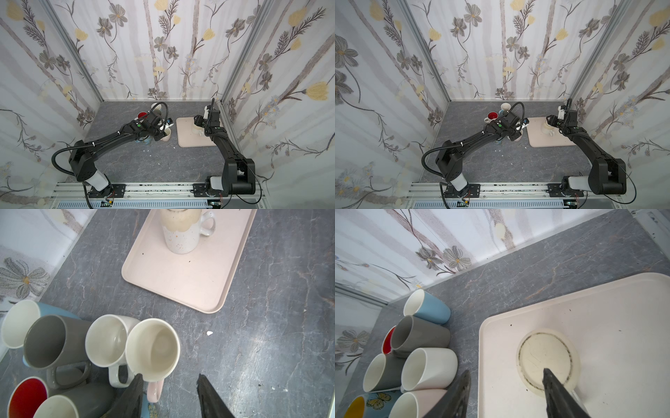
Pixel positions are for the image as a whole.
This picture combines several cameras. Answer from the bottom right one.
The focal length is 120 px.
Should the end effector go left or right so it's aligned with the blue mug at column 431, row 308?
left
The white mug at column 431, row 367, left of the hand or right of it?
left
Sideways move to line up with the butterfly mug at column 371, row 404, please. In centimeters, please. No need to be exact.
left: 28cm
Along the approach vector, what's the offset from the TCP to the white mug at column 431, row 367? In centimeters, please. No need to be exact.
~11cm
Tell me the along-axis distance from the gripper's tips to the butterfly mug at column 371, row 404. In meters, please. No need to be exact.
~0.08m
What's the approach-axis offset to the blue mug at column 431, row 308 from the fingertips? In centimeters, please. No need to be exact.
~24cm
